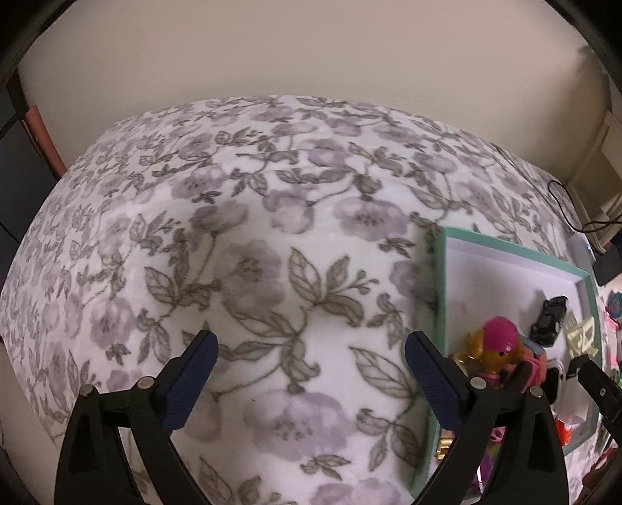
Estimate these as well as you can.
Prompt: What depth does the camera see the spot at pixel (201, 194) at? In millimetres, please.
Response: About 253 mm

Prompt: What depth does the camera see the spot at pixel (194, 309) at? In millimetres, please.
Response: About 187 mm

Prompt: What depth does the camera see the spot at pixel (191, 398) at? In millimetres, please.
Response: About 76 mm

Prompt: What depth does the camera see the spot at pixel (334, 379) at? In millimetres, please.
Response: About 161 mm

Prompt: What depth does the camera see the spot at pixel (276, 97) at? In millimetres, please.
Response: About 382 mm

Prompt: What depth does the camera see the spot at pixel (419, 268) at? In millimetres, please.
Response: About 202 mm

